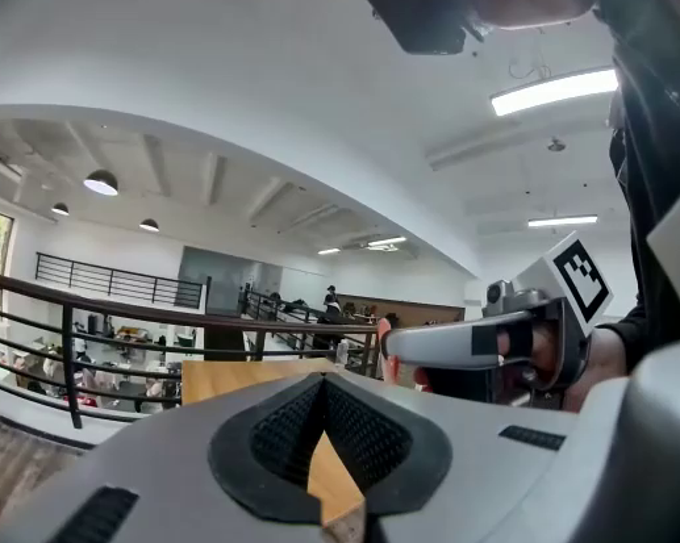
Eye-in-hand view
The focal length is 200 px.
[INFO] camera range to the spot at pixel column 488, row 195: 3.0 m
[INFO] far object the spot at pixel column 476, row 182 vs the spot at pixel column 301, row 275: the spot at pixel column 301, row 275
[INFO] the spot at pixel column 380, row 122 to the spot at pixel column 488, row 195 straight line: 2.4 m
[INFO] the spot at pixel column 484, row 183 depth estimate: 2.7 m
